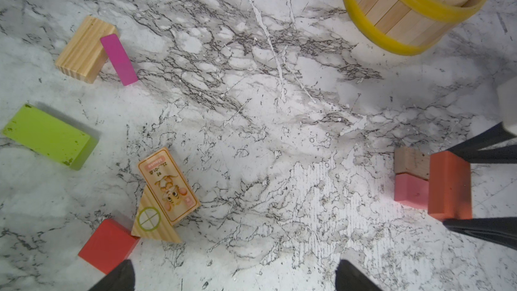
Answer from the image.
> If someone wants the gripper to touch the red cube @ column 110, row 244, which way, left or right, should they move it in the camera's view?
Left.
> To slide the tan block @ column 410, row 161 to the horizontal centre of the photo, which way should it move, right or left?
Left.
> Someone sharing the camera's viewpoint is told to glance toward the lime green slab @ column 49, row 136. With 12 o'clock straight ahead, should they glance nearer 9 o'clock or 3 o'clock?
9 o'clock.
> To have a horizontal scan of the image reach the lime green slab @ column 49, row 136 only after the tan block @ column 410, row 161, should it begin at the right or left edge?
Right.
